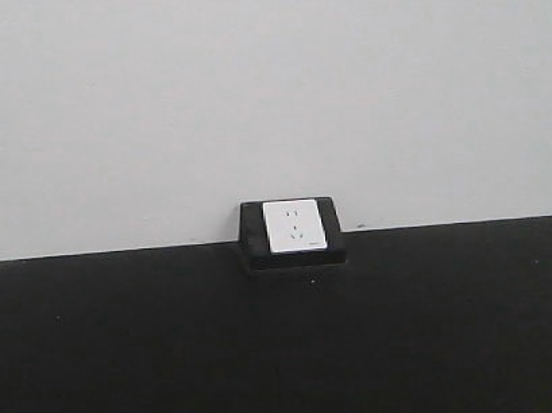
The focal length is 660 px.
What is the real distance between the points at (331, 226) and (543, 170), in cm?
39.3
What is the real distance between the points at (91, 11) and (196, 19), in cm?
14.0
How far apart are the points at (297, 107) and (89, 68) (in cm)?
30.5
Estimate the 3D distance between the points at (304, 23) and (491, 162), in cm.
40.5
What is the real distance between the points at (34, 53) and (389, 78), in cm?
50.8
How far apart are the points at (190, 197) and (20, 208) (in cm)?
25.2
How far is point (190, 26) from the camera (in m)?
0.90
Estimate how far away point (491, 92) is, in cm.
102.8
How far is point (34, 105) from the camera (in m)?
0.91
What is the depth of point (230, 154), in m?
1.00
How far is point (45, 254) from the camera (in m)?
1.00
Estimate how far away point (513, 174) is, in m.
1.10
